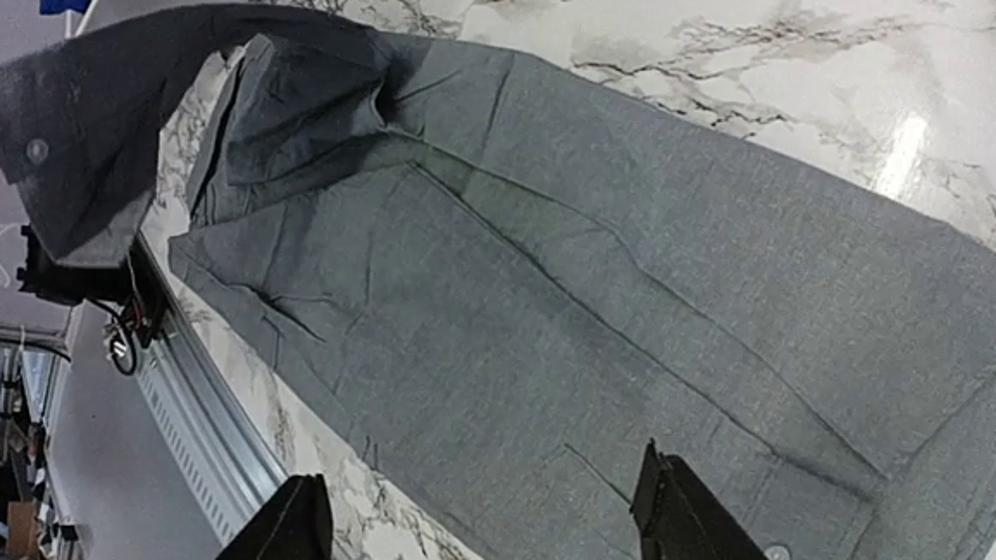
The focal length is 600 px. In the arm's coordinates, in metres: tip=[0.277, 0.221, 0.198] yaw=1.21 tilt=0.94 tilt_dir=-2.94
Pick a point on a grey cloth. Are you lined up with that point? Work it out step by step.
Grey cloth: pixel (517, 276)
Spot straight below the gripper: (712, 417)
Error right in the image ≈ -0.095 m
Error up in the image ≈ 0.076 m
Image right, in the arm's axes = (cos(yaw), sin(yaw)) = (cos(1.21), sin(1.21)) = (0.353, 0.936)
Image up, in the arm's axes = (-sin(yaw), cos(yaw)) = (-0.936, 0.353)
Move = error right · image right + error up · image up = -0.095 · (0.353, 0.936) + 0.076 · (-0.936, 0.353) = (-0.105, -0.062) m
New position = tip + move = (0.277, 0.221) + (-0.105, -0.062) = (0.172, 0.159) m
Distance to move = √((-0.105)² + (-0.062)²) = 0.122 m
Lined up (within 0.02 m)? 0.122 ≥ 0.02, so no
